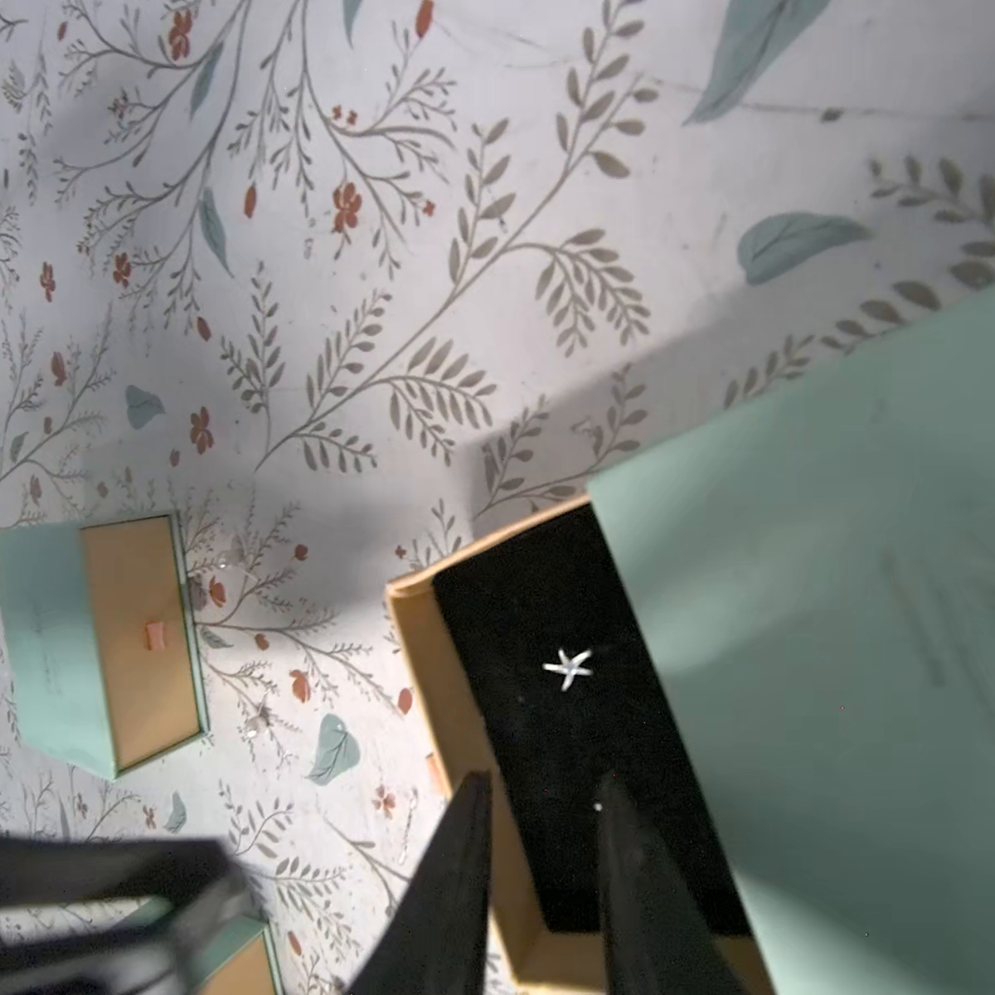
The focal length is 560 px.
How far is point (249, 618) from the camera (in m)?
0.215
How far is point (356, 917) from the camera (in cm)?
20.1
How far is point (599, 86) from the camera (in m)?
0.125
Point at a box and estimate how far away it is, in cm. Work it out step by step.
Pixel: (112, 706)
Edge pixels: (82, 523), (121, 773)
Span in the image = sqrt((121 - 82)^2 + (773 - 523)^2) = 253 px
Actual span ≈ 8.9 cm
Depth = focal length * actual span / span in the image = 560 * 8.9 / 253 = 19.7 cm
